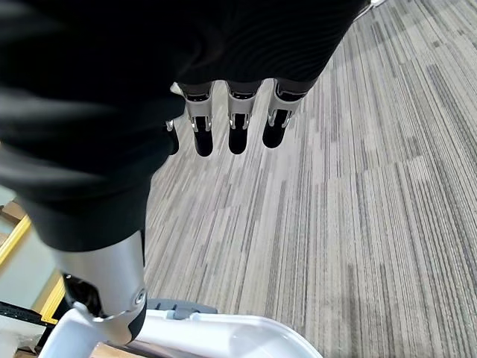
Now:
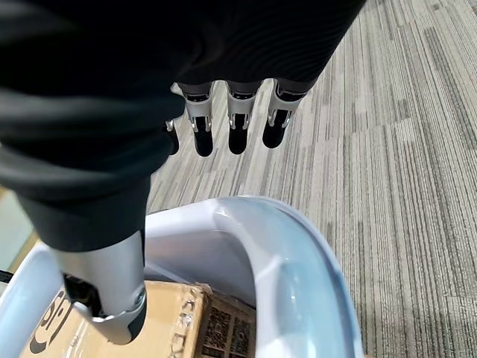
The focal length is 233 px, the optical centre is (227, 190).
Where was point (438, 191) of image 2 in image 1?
[460, 232]
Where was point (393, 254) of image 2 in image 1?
[419, 301]
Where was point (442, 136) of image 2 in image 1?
[457, 175]
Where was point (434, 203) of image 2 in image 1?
[456, 245]
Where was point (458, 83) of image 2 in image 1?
[468, 120]
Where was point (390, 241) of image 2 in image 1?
[415, 286]
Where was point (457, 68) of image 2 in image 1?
[465, 105]
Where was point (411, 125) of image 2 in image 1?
[423, 163]
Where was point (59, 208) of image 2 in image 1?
on the gripper
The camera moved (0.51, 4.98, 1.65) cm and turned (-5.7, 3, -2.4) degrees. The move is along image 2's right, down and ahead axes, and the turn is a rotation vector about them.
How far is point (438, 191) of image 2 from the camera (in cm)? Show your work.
Match in image 1: (460, 232)
Lens distortion: small
Without the rotation = (460, 232) rotated by (5.7, -3, 2.4) degrees = (432, 216)
Disparity in y = 216 - 191 = 25 px
Pixels from centre = 216 - 190 = 26 px
Depth = (focal length · move down - pixels from centre · move ahead) / disparity = (233 · 4.98 - 26 · 1.65) / 25 = (1160.34 - 42.9) / 25 = 1117.44 / 25 = 44.7 cm
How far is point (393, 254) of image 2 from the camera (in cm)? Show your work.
Match in image 1: (419, 301)
Lens distortion: small
Without the rotation = (419, 301) rotated by (5.7, -3, 2.4) degrees = (388, 277)
Disparity in y = 277 - 254 = 23 px
Pixels from centre = 277 - 190 = 87 px
Depth = (focal length · move down - pixels from centre · move ahead) / disparity = (233 · 4.98 - 87 · 1.65) / 23 = (1160.34 - 143.55) / 23 = 1016.79 / 23 = 44.2 cm
